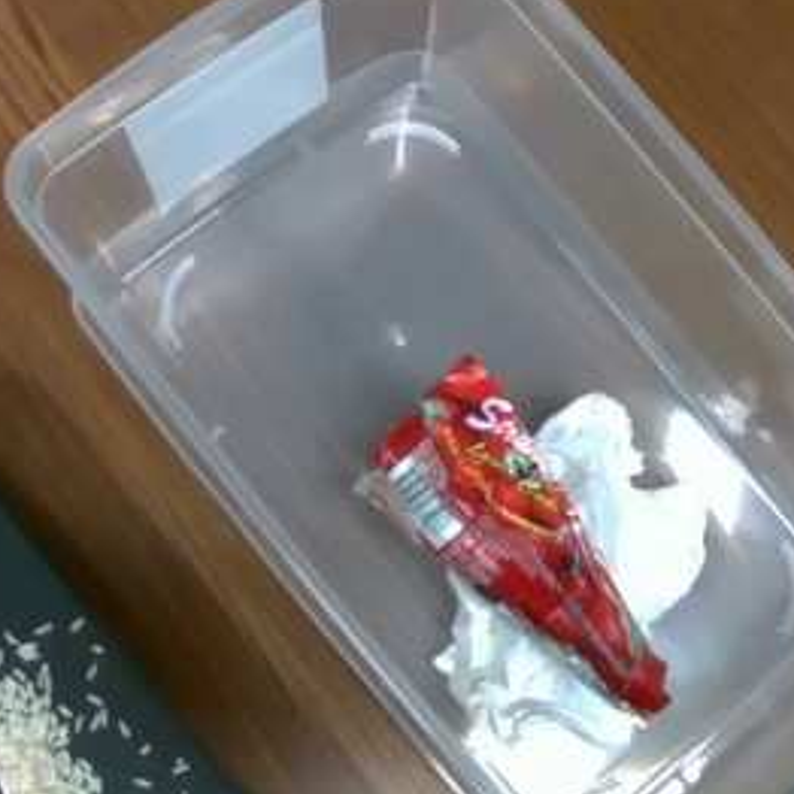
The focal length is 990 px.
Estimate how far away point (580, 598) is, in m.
0.332
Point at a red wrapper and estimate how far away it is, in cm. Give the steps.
Location: (468, 489)
Endpoints: (410, 415), (665, 670)
Size in the image = sqrt((665 - 410)**2 + (670 - 415)**2) = 361 px
Physical size ~ 12.4 cm
Distance from the camera = focal length * physical size / size in the image = 990 * 12.4 / 361 = 34.0 cm
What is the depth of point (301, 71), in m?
0.360
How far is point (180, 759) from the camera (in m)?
0.369
